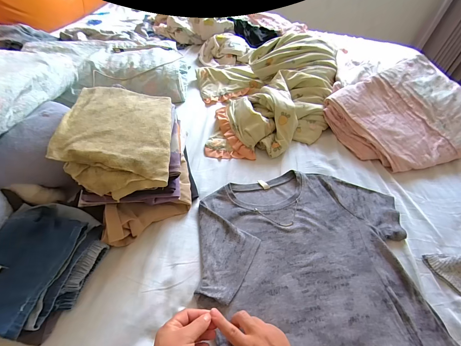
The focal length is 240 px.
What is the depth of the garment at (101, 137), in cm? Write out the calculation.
Endpoints: (46, 150), (170, 150)
True size ≈ 25.7 cm
Size in the image = 170 - 46 = 124 px
Distance = focal length * true size / size in the image = 240 * 25.7 / 124 = 49.7 cm
